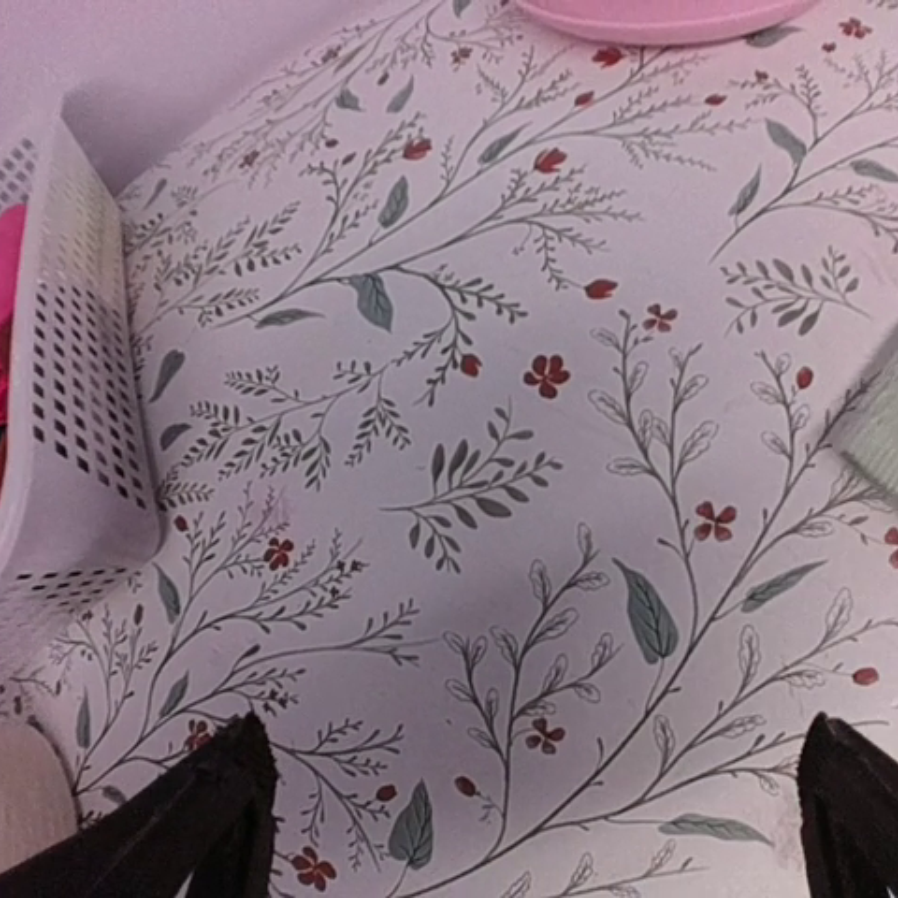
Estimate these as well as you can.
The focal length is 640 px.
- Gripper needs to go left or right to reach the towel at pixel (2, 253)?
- Left
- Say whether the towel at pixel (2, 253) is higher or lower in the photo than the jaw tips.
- Higher
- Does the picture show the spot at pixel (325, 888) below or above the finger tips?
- Below
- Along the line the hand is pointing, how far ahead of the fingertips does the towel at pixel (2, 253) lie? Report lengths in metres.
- 0.247 metres
